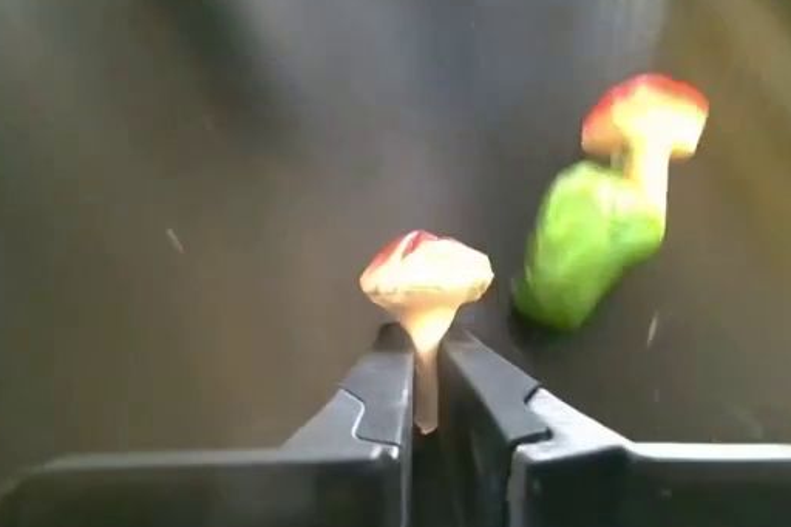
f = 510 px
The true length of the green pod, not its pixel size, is 40 mm.
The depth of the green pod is 115 mm.
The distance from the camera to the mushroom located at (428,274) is 104 mm.
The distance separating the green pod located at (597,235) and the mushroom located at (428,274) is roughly 41 mm.
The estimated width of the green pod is 24 mm.
